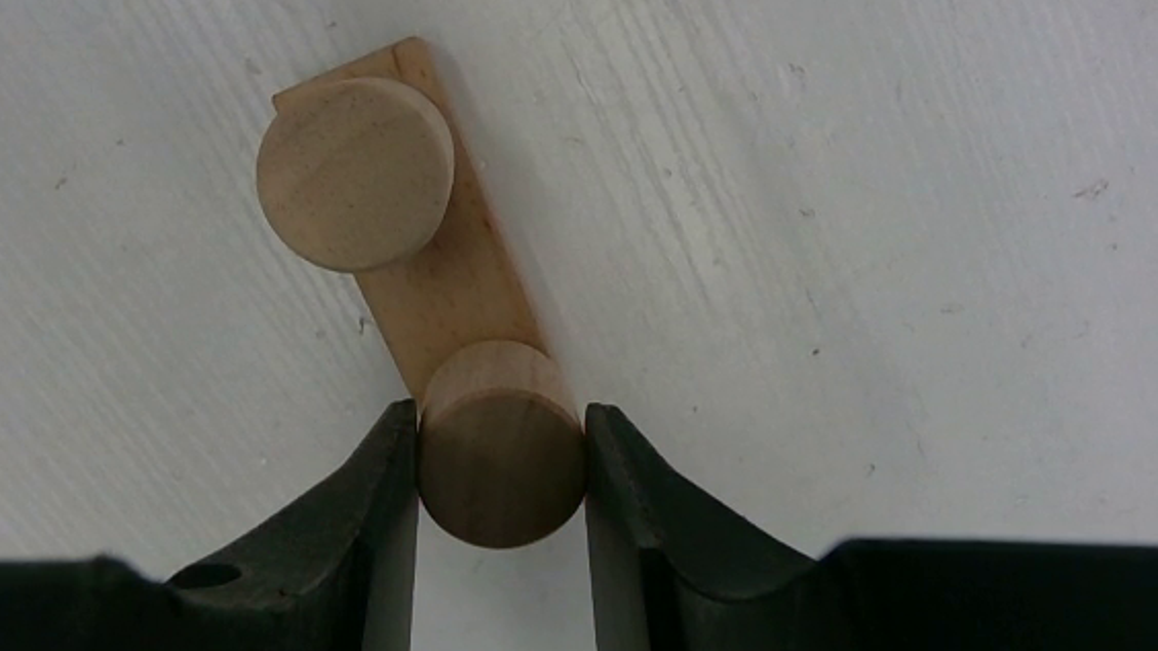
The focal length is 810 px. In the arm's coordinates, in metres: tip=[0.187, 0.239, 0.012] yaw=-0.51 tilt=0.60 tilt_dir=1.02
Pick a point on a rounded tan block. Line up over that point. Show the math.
Rounded tan block: at (504, 475)
Going straight down, the gripper lands at: (509, 401)
Error right in the picture ~ -0.001 m
Error up in the picture ~ -0.004 m
Picture right, in the arm's axes = (cos(yaw), sin(yaw)) = (cos(-0.51), sin(-0.51)) = (0.873, -0.488)
Picture up, in the arm's axes = (-sin(yaw), cos(yaw)) = (0.488, 0.873)
Move = error right * picture right + error up * picture up = -0.001 * (0.873, -0.488) + (-0.004) * (0.488, 0.873) = (-0.003, -0.003) m
Goal = tip + move = (0.187, 0.239) + (-0.003, -0.003) = (0.184, 0.236) m
Distance to move = sqrt((-0.003)**2 + (-0.003)**2) = 0.004 m
Lined up to begin with (within 0.02 m)? 0.004 < 0.02, so yes
